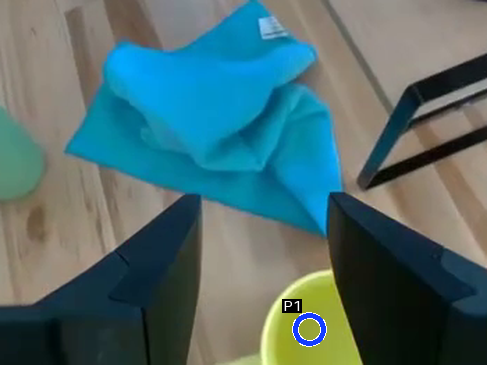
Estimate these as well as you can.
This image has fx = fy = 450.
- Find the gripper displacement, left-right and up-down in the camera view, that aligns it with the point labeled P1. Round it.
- right by 4cm, down by 15cm
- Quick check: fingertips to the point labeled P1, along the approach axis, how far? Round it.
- 12cm
